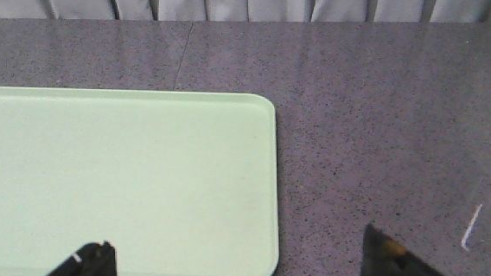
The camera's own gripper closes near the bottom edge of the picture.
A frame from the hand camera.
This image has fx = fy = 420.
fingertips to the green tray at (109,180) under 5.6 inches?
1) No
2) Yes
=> 1
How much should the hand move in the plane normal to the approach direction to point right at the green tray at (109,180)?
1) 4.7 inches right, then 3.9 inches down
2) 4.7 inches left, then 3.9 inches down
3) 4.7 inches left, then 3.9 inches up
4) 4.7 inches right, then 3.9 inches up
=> 2
